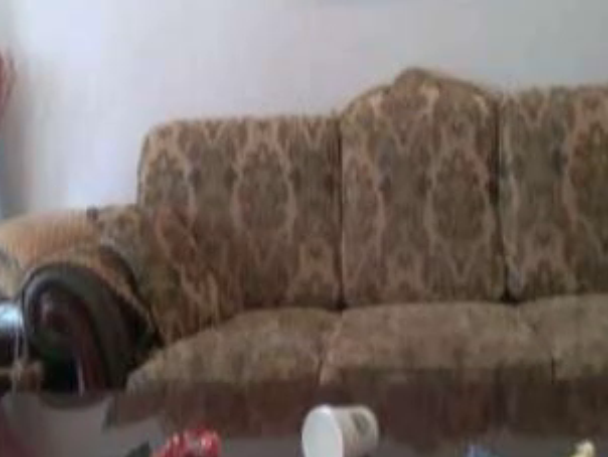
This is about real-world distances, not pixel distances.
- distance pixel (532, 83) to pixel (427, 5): 44.4 centimetres
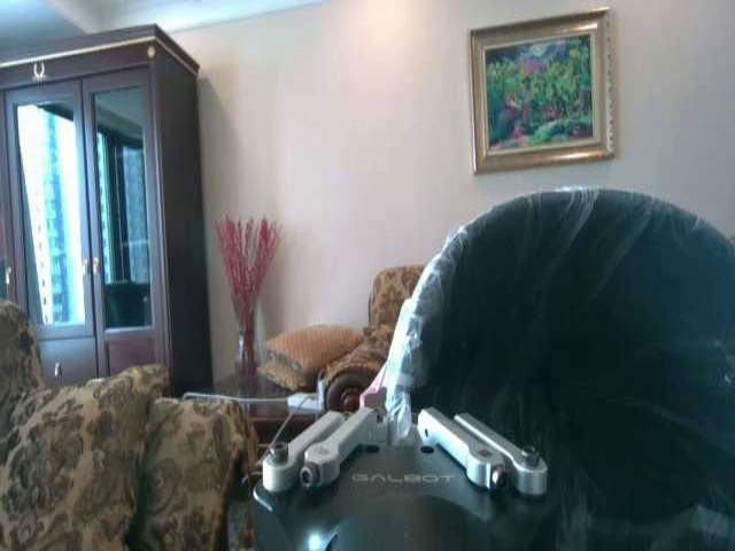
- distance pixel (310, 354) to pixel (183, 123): 143.5 centimetres
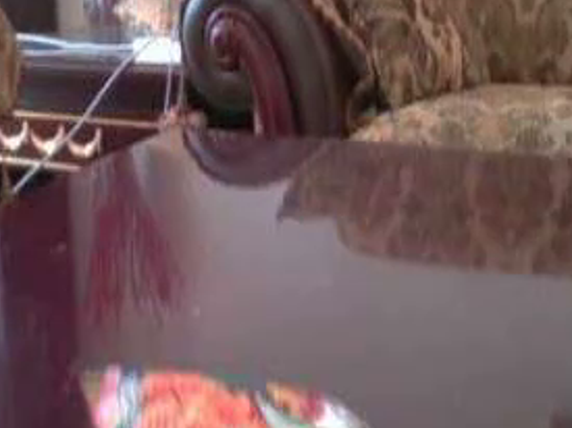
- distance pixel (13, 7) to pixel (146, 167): 186.8 centimetres
